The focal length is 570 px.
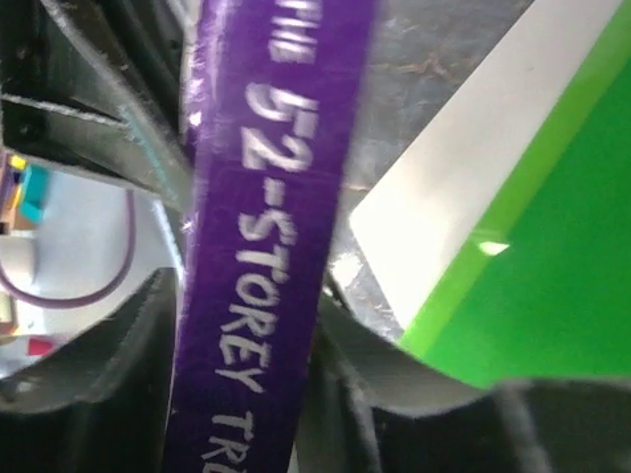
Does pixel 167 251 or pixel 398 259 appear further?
pixel 167 251

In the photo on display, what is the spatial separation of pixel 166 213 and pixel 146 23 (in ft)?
0.887

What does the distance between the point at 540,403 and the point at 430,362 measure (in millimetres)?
214

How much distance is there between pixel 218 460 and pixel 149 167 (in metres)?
0.127

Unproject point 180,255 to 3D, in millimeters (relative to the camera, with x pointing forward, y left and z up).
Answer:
(423, 102, -14)

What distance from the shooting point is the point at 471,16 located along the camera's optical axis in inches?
9.68

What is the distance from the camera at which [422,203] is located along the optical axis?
0.838ft

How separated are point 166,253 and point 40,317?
0.383m

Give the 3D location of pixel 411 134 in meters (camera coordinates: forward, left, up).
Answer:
(0.266, -0.042, 0.046)

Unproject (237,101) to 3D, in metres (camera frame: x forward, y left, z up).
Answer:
(0.076, 0.011, 0.018)

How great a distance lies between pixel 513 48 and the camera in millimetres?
228

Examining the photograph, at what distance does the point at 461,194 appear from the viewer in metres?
0.239

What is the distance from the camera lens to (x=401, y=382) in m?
0.077

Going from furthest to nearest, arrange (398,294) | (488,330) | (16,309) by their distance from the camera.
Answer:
(16,309) → (398,294) → (488,330)

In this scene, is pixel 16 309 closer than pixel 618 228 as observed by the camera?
No

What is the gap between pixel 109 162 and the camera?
20.0 centimetres

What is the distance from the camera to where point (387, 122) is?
27.8cm

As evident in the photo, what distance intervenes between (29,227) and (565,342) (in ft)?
2.491

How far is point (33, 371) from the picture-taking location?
7.7 centimetres

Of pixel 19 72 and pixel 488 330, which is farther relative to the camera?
pixel 488 330

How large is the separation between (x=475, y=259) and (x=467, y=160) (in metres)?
0.040

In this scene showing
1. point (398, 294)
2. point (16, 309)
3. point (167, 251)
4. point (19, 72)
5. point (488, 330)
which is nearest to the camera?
point (19, 72)

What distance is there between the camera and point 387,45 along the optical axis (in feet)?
0.922
